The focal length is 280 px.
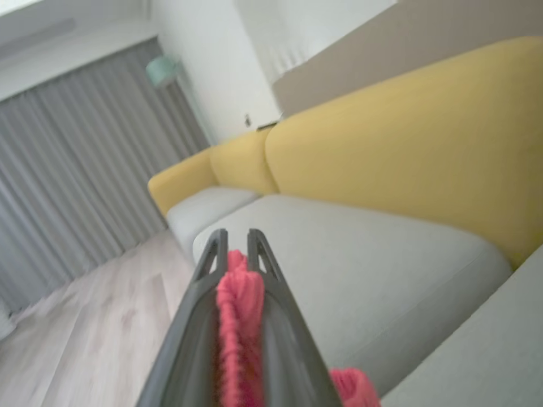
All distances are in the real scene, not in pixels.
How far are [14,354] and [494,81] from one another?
294.7cm

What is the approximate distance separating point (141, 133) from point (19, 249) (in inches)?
74.14

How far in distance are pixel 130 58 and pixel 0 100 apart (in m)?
1.416

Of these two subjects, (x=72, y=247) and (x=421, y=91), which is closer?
(x=421, y=91)

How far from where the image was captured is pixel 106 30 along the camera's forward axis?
284.3 centimetres

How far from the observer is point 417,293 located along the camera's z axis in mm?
564

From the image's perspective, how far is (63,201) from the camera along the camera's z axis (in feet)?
9.230

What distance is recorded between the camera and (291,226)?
3.309 ft

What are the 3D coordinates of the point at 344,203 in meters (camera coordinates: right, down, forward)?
(0.279, 0.002, 1.119)

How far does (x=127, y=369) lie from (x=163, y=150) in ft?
8.626

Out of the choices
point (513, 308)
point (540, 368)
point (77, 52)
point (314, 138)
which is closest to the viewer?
point (540, 368)

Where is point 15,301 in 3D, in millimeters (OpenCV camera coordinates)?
(-2840, 1086, 2630)

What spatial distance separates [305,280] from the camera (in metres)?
0.691

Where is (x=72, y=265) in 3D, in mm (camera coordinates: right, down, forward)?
(-2300, 715, 2884)

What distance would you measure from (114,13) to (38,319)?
3136 mm

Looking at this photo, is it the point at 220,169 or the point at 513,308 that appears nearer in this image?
the point at 513,308

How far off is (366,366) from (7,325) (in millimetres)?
3128

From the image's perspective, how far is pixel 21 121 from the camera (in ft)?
8.512

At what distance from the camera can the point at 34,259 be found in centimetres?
271.3

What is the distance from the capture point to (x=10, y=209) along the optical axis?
259.0 centimetres

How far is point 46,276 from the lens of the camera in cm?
276.8

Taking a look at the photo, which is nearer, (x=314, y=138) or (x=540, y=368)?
(x=540, y=368)

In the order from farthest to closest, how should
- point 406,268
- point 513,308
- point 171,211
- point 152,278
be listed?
point 171,211, point 152,278, point 406,268, point 513,308
